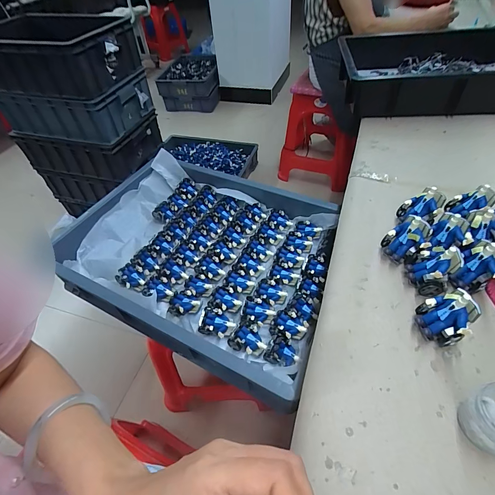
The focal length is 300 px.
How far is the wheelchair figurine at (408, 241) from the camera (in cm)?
40.5
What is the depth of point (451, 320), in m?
0.309
